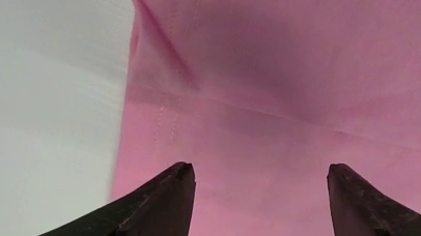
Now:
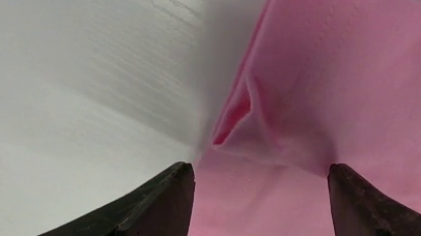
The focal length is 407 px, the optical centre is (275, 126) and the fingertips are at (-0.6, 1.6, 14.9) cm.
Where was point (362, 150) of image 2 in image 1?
[272, 73]
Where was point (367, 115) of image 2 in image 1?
[266, 33]
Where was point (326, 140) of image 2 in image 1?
[236, 66]
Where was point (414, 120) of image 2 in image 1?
[309, 31]
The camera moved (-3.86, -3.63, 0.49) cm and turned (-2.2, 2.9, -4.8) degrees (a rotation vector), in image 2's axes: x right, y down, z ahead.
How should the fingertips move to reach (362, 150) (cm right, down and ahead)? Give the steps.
Same point in image 1: (272, 73)
Lens distortion: small
Corrected for the turn = (272, 73) rotated by (2.2, -2.9, 4.8) degrees = (256, 56)
Shift in x = 256 − 362 = -106 px
Pixels from centre = 256 − 275 = -19 px
Depth = (focal length × move right − pixels from centre × move ahead) / shift = (407 × (-3.86) − (-19) × 0.49) / (-106) = (-1571.02 − (-9.31)) / (-106) = -1561.71 / (-106) = 14.7 cm
Right of the camera = (x − centre x) × depth / focal length = (362 − 275) × 14.7 / 407 = 3.1 cm
Down from the camera = (y − centre y) × depth / focal length = (150 − 126) × 14.7 / 407 = 0.9 cm
Offset = (right, down, depth) − fingertips = (3.1, 0.9, 14.7) − (-0.6, 1.6, 14.9) = (3.7, -0.7, -0.2) cm
Is that point where the fingertips would close? maybe
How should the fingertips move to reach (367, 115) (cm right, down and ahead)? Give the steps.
Same point in image 1: (266, 33)
Lens distortion: small
Corrected for the turn = (266, 33) rotated by (2.2, -2.9, 4.8) degrees = (254, 15)
Shift in x = 254 − 367 = -113 px
Pixels from centre = 254 − 275 = -21 px
Depth = (focal length × move right − pixels from centre × move ahead) / shift = (407 × (-3.86) − (-21) × 0.49) / (-113) = (-1571.02 − (-10.29)) / (-113) = -1560.73 / (-113) = 13.8 cm
Right of the camera = (x − centre x) × depth / focal length = (367 − 275) × 13.8 / 407 = 3.1 cm
Down from the camera = (y − centre y) × depth / focal length = (115 − 126) × 13.8 / 407 = -0.4 cm
Offset = (right, down, depth) − fingertips = (3.1, -0.4, 13.8) − (-0.6, 1.6, 14.9) = (3.7, -2.0, -1.1) cm
Is that point where the fingertips would close? no
